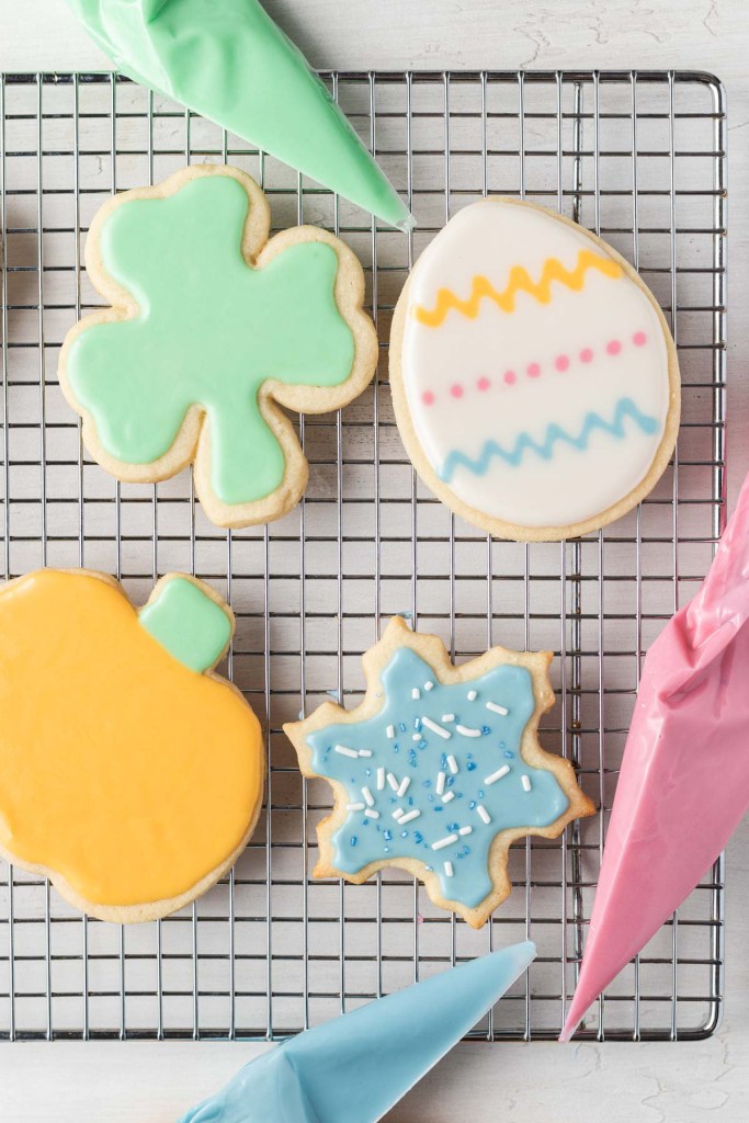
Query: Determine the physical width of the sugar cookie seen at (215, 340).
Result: 77 mm
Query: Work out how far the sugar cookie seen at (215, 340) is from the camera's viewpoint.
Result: 381 mm
